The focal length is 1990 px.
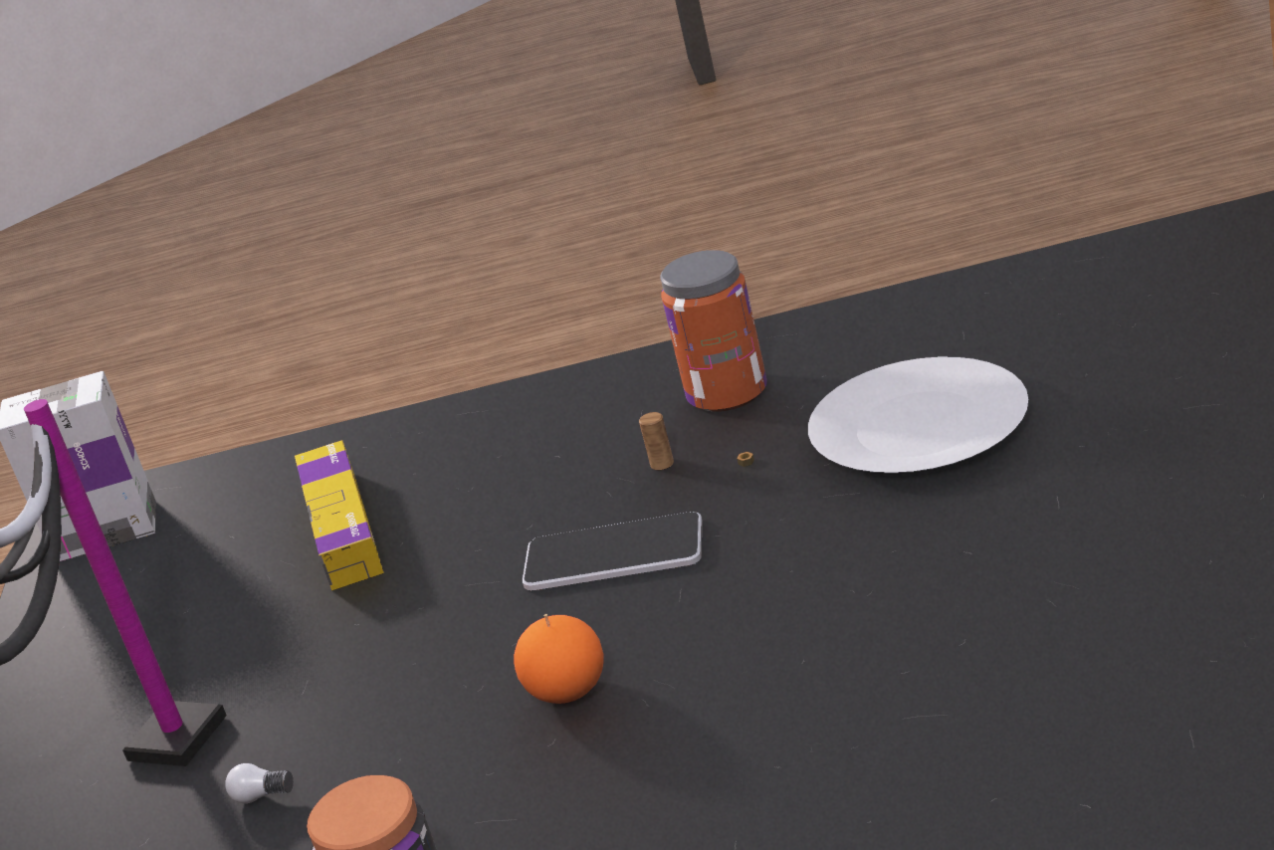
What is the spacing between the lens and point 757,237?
377.8cm

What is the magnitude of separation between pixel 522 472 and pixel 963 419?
1.340ft

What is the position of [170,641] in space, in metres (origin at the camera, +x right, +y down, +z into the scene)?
(-0.404, 0.188, 1.722)

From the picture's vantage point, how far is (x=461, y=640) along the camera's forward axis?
1.62m

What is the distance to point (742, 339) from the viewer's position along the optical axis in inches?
71.77

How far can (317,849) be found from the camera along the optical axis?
1.29 meters

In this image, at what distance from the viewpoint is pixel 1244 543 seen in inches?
59.04

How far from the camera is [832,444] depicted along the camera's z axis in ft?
5.69

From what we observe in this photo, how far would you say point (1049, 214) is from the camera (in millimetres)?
3582

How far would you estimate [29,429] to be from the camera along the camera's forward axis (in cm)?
182.4

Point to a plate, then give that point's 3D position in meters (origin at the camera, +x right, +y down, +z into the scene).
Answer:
[918, 414], at (0.249, -0.009, 1.763)

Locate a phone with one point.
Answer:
(613, 550)

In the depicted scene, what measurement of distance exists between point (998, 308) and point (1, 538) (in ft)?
3.16

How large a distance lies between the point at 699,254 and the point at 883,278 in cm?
171.3

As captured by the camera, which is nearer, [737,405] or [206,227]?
[737,405]

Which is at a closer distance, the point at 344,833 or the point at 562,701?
the point at 344,833

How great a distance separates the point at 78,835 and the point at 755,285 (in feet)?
7.41

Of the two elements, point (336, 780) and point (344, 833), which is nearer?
point (344, 833)

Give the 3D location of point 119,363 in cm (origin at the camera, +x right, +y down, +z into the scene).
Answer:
(-102.4, -12.1, 393.6)
